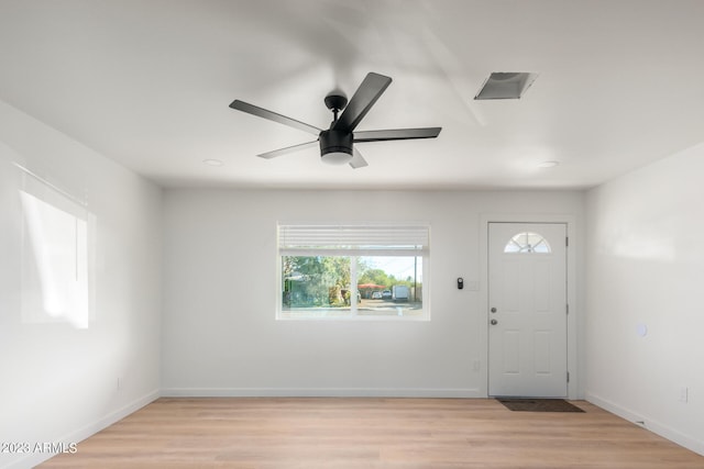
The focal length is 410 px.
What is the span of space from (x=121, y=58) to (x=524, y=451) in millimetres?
3705

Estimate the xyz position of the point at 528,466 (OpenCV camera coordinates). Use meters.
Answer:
(1.26, 1.66, 2.90)

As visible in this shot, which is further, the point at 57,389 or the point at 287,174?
the point at 287,174

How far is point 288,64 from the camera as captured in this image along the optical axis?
193 cm

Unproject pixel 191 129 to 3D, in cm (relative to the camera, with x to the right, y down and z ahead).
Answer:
(-111, -73, 281)

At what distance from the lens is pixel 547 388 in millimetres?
4555

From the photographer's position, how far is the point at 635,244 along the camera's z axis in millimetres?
3838

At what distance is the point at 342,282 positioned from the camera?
4836 mm

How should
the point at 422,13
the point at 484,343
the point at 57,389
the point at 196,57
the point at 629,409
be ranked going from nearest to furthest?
the point at 422,13 < the point at 196,57 < the point at 57,389 < the point at 629,409 < the point at 484,343

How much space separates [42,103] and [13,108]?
9.8 inches

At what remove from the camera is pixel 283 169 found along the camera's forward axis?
12.6ft

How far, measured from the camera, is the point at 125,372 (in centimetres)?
386

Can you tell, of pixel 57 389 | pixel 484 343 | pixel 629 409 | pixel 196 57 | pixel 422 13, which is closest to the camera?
pixel 422 13

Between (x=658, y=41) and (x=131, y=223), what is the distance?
4.22 metres

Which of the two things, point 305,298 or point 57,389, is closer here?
point 57,389

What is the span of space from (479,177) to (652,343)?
212 centimetres

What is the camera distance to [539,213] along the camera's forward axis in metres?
4.68

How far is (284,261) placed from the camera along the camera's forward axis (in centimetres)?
485

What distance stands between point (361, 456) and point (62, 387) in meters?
2.26

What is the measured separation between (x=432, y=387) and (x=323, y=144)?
11.1 feet

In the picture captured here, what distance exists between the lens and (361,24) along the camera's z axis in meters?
1.63

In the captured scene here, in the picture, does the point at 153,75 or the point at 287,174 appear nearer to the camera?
the point at 153,75

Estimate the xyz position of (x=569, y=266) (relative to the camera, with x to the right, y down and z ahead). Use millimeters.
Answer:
(2494, 366, 4656)
